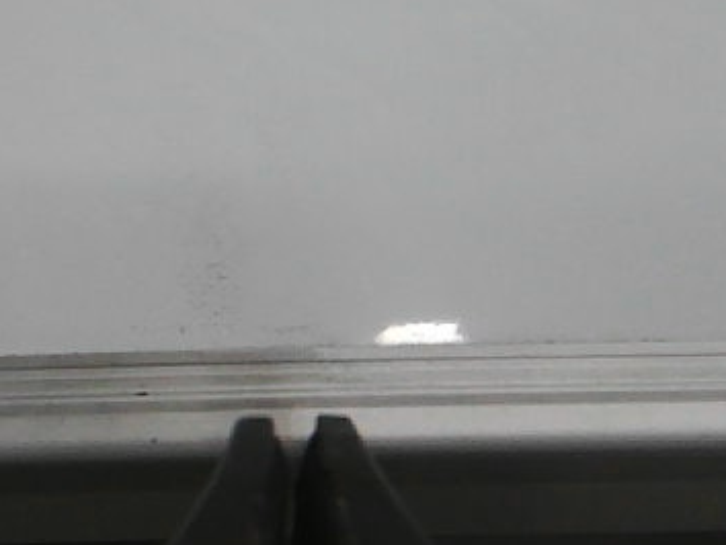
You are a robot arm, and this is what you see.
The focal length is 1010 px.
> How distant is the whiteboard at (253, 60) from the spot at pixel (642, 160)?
Around 7.5 centimetres
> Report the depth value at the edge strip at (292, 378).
Around 18.7 centimetres
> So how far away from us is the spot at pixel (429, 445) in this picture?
Around 18.0 centimetres
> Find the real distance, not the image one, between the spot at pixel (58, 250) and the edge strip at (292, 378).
Around 5.0 centimetres
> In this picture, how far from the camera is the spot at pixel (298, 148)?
Around 18.9 centimetres
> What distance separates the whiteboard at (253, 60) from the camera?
Around 18.9 centimetres
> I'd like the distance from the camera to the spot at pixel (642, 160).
Around 19.2 centimetres
